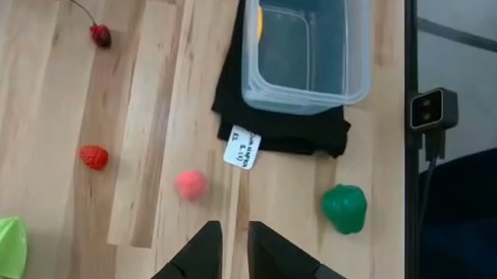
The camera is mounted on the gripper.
> Planning a pinch grasp: is the pink ball narrower than the 1 centimetre finger gap?
(A) Yes
(B) No
(B) No
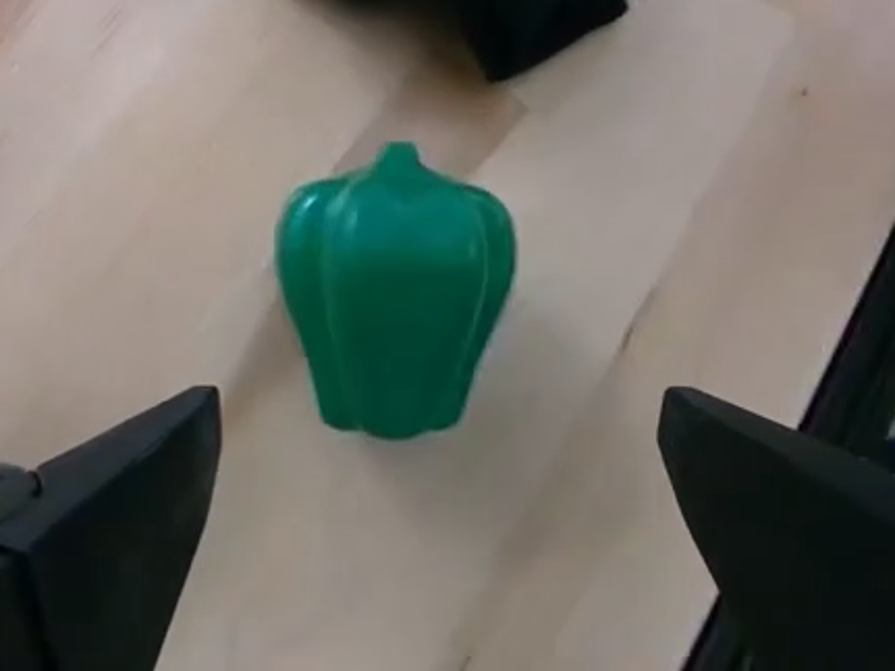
> Planning a pinch grasp: is the green toy pepper narrower than the 10 centimetres finger gap?
(A) No
(B) Yes
(B) Yes
